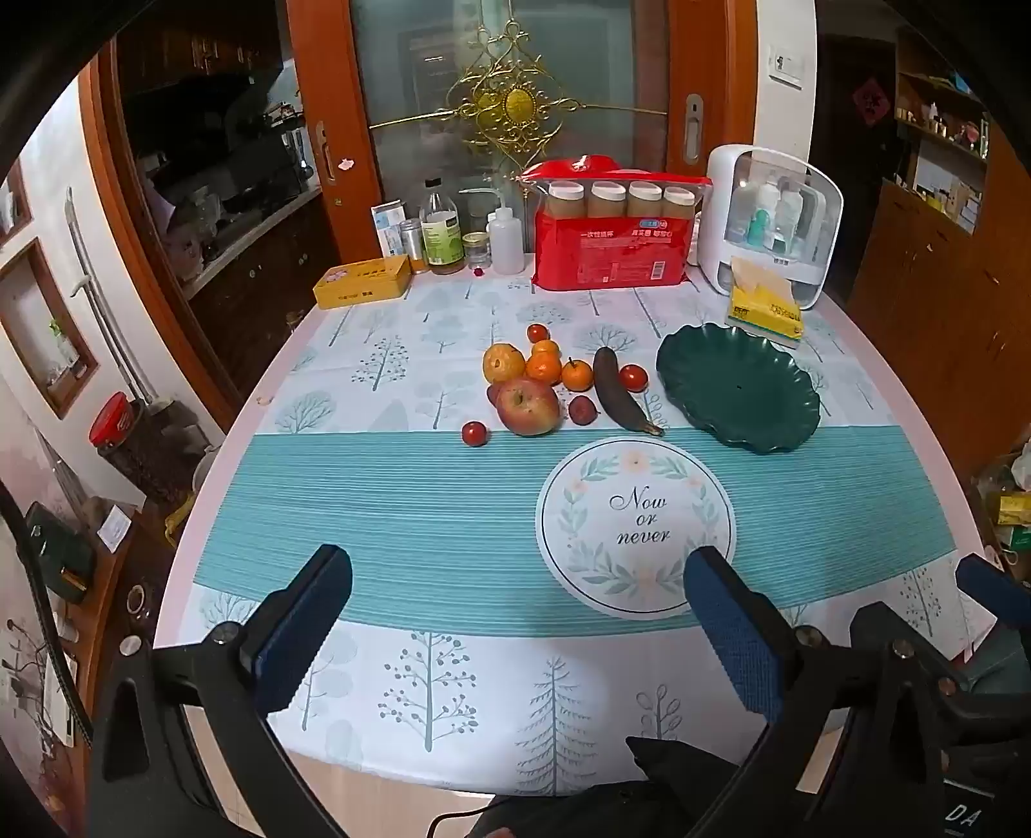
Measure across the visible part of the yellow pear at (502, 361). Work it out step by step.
Physical size: about 5.2 cm
Edge pixels: (482, 368), (523, 355)
Size in the image = sqrt((523 - 482)^2 + (368 - 355)^2) = 43 px
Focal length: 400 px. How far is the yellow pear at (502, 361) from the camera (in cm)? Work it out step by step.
Depth = focal length * physical size / size in the image = 400 * 5.2 / 43 = 48.4 cm
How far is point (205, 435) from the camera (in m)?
1.226
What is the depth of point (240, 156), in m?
1.396
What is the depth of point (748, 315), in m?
0.543
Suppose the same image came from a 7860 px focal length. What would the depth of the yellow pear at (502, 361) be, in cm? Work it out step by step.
Depth = focal length * physical size / size in the image = 7860 * 5.2 / 43 = 950.5 cm
